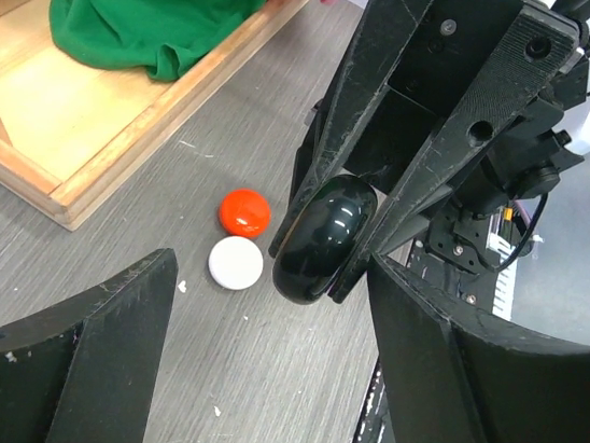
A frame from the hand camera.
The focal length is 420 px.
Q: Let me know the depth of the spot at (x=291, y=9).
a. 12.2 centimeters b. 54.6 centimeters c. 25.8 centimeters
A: b
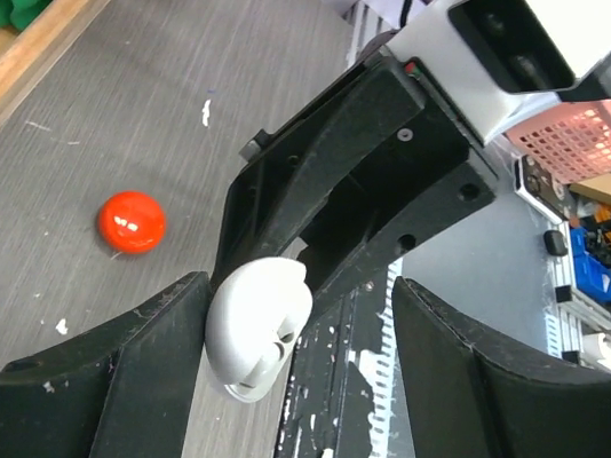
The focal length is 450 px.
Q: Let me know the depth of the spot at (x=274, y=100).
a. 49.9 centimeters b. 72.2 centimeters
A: a
